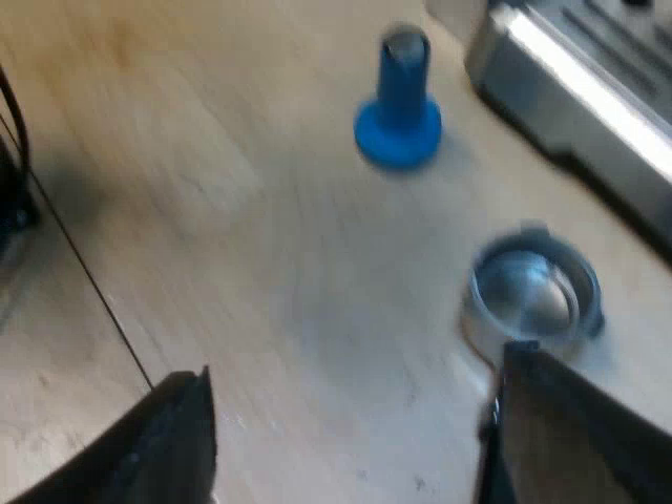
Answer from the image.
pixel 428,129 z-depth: 0.356m
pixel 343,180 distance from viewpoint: 0.355m
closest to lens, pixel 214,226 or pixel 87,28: pixel 214,226
